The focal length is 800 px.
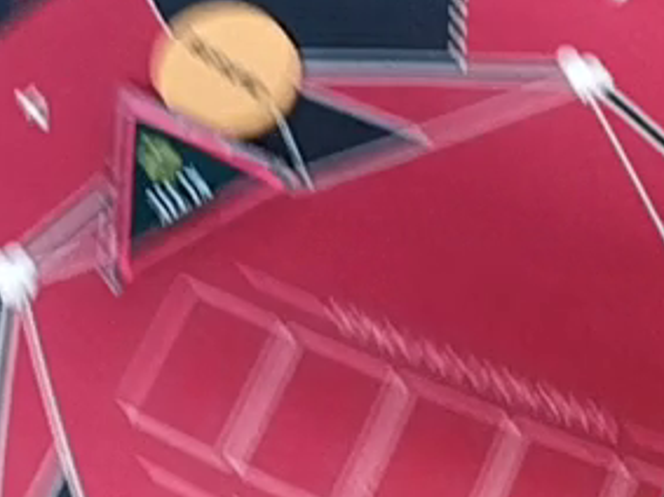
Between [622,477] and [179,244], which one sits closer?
[622,477]

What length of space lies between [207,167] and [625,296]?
0.142m

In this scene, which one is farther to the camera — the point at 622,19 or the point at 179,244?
the point at 622,19

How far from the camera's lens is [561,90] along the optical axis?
266 millimetres

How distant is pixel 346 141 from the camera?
262 millimetres

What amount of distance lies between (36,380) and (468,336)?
136 millimetres

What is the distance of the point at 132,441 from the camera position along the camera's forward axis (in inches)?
9.24

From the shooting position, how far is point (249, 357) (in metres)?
0.242

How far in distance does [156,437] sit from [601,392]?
0.136 meters

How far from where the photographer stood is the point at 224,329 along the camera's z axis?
24.5 centimetres

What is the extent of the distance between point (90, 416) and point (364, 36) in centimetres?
15.9

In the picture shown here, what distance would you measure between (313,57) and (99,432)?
0.145 meters

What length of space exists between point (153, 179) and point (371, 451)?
0.112 meters

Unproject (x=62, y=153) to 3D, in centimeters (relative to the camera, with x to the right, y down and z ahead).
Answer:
(-9.3, -3.1, 26.4)

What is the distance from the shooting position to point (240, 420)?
23.7cm

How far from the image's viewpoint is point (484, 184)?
257 mm

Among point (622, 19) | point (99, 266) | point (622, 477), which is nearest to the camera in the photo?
point (622, 477)

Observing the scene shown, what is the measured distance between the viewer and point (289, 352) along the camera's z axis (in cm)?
24.2

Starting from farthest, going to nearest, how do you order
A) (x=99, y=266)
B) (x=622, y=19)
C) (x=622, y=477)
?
(x=622, y=19)
(x=99, y=266)
(x=622, y=477)

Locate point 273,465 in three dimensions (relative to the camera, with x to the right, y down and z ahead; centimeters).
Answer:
(-1.7, 6.5, 23.3)

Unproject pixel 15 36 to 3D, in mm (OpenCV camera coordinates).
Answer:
(-121, -78, 279)

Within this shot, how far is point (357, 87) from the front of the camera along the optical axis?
26.8 cm
